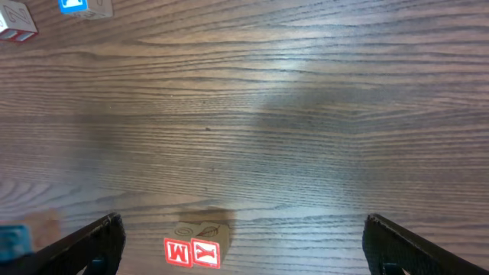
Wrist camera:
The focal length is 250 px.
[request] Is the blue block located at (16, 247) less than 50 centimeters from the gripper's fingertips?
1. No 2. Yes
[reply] 2. Yes
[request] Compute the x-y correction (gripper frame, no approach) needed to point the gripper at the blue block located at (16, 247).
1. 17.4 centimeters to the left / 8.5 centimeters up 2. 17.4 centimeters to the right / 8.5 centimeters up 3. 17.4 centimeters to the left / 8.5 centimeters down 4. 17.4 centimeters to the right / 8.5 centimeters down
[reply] 3. 17.4 centimeters to the left / 8.5 centimeters down
